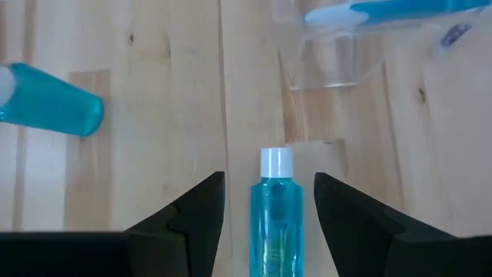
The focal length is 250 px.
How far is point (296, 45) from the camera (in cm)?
19.1
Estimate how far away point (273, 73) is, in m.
0.190
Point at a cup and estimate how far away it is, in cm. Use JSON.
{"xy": [330, 65], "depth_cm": 18.6}
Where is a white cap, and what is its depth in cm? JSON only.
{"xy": [277, 163], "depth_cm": 16.3}
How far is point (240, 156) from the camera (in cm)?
18.5
